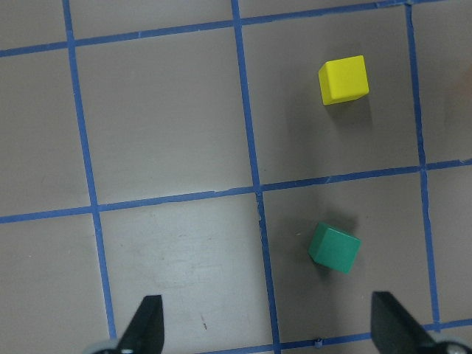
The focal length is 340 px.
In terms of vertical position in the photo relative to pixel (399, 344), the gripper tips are further up.
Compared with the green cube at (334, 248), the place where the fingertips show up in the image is lower.
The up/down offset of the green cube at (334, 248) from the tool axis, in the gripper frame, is 68 mm down.
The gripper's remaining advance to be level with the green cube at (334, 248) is 286 mm.
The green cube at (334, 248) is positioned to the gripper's right.
